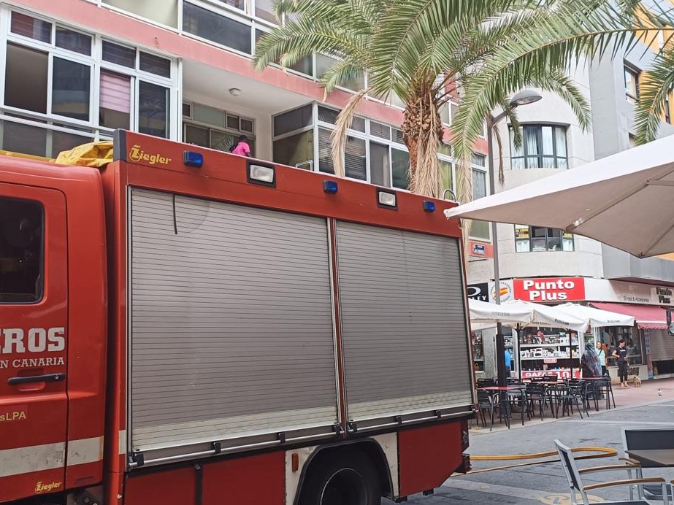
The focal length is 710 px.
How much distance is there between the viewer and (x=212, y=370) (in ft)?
16.2

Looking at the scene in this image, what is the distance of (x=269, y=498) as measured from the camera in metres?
5.24

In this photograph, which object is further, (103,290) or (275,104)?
(275,104)

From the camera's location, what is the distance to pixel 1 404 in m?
3.96

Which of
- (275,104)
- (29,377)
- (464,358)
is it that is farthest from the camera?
(275,104)

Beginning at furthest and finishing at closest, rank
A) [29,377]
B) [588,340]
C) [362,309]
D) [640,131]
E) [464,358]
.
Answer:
[588,340]
[640,131]
[464,358]
[362,309]
[29,377]

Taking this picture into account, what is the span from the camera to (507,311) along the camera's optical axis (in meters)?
15.5

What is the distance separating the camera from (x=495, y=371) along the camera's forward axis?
80.9ft

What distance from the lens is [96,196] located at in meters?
4.60

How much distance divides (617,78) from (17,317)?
3278 cm

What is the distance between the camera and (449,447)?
6.98m

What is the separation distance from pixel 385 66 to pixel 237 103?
896 cm

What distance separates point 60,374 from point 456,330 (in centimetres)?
422

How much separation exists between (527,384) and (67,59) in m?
12.2

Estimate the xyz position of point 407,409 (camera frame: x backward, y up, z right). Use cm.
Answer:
(-647, -140, 63)

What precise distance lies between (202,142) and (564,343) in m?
14.4

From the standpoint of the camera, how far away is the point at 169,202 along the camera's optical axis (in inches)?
192

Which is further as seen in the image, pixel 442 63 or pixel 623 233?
pixel 442 63

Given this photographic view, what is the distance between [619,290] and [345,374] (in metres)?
27.7

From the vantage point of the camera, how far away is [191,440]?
4.73 m

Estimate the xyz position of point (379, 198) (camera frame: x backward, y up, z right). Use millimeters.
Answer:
(-6615, 504, 390)

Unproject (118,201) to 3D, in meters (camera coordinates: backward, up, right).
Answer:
(-4.60, 0.33, -1.42)

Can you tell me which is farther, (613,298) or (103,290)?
(613,298)
